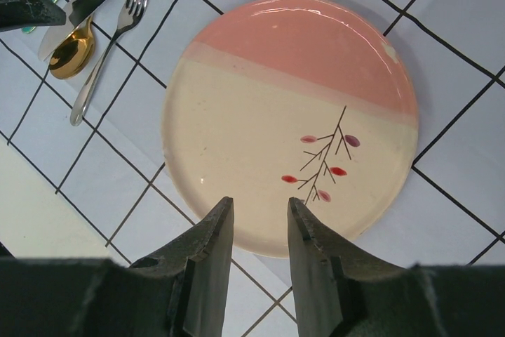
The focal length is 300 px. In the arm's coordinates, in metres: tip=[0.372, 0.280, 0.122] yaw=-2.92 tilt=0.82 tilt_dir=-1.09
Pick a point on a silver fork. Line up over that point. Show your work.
Silver fork: pixel (126, 22)
Going straight down, the gripper lands at: (296, 176)
Offset right in the image: about -0.163 m
Offset up in the image: about 0.139 m
Image right, in the arm's axes = (cos(yaw), sin(yaw)) = (cos(-2.92), sin(-2.92)) = (-0.976, -0.220)
Image up, in the arm's axes = (-sin(yaw), cos(yaw)) = (0.220, -0.976)
Move = offset right * image right + offset up * image up = -0.163 * (-0.976, -0.220) + 0.139 * (0.220, -0.976) = (0.190, -0.100) m
Target = tip + move = (0.372, 0.280) + (0.190, -0.100) = (0.562, 0.180) m
Length of the move = sqrt(0.190^2 + (-0.100)^2) = 0.215 m
Lined up before the move (within 0.02 m)? 0.215 >= 0.02, so no
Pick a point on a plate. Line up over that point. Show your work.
Plate: pixel (291, 115)
Going straight down, the gripper lands at: (296, 176)
Offset right in the image: about -0.005 m
Offset up in the image: about 0.049 m
Image right, in the arm's axes = (cos(yaw), sin(yaw)) = (cos(-2.92), sin(-2.92)) = (-0.976, -0.220)
Image up, in the arm's axes = (-sin(yaw), cos(yaw)) = (0.220, -0.976)
Move = offset right * image right + offset up * image up = -0.005 * (-0.976, -0.220) + 0.049 * (0.220, -0.976) = (0.016, -0.047) m
Target = tip + move = (0.372, 0.280) + (0.016, -0.047) = (0.388, 0.233) m
Length of the move = sqrt(0.016^2 + (-0.047)^2) = 0.050 m
Lined up before the move (within 0.02 m)? 0.050 >= 0.02, so no
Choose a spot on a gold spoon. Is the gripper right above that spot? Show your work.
Gold spoon: pixel (72, 54)
Going straight down, the gripper lands at: (296, 176)
Offset right in the image: about -0.216 m
Offset up in the image: about 0.111 m
Image right, in the arm's axes = (cos(yaw), sin(yaw)) = (cos(-2.92), sin(-2.92)) = (-0.976, -0.220)
Image up, in the arm's axes = (-sin(yaw), cos(yaw)) = (0.220, -0.976)
Move = offset right * image right + offset up * image up = -0.216 * (-0.976, -0.220) + 0.111 * (0.220, -0.976) = (0.235, -0.061) m
Target = tip + move = (0.372, 0.280) + (0.235, -0.061) = (0.607, 0.219) m
Length of the move = sqrt(0.235^2 + (-0.061)^2) = 0.243 m
Lined up (within 0.02 m)? 0.243 >= 0.02, so no
